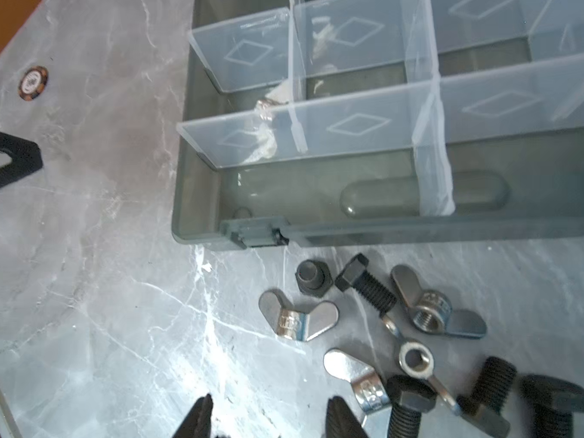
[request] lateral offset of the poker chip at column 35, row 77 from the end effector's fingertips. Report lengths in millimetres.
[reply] 256 mm to the left
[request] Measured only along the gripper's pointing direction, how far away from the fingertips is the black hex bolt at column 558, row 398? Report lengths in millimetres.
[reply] 25 mm
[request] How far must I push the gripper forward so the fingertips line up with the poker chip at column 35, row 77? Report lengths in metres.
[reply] 0.308 m
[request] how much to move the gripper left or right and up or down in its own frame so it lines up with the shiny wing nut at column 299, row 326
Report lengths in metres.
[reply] 0.020 m to the right and 0.033 m down
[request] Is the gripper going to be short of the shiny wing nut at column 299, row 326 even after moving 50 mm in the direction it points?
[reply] yes
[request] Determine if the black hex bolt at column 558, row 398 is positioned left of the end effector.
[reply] no
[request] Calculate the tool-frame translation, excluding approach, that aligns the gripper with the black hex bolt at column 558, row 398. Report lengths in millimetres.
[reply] 133 mm to the right and 30 mm down
